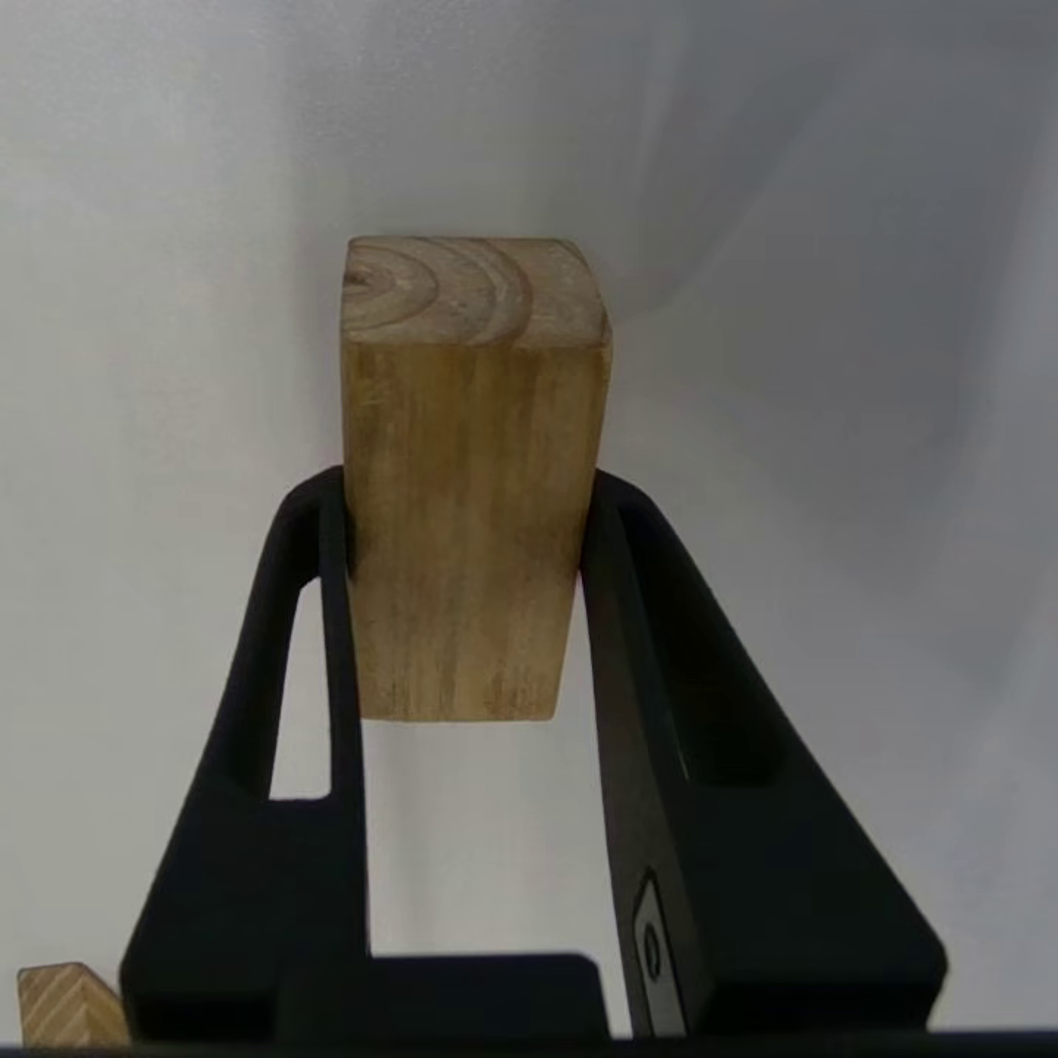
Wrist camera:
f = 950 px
Does the arched building block located at (x=470, y=470) surpass 7 cm in width? (yes/no)
No.
In the real world, how long is the arched building block located at (x=470, y=470), in cm? Roughly is fine.
Around 6 cm.
closer to camera: the triangular building blocks located at (x=69, y=1008) or the arched building block located at (x=470, y=470)?
The arched building block.
